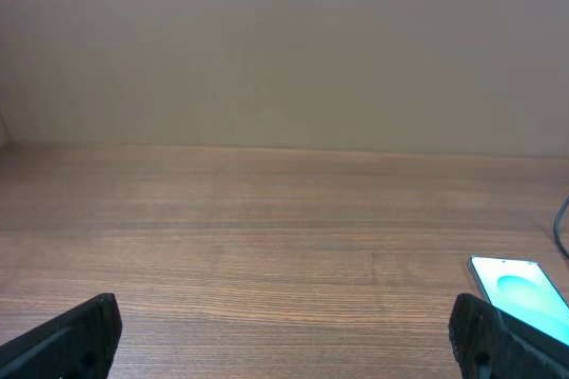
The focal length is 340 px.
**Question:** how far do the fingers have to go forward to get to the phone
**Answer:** Approximately 0.179 m.

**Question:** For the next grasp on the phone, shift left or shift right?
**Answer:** From what I can see, right.

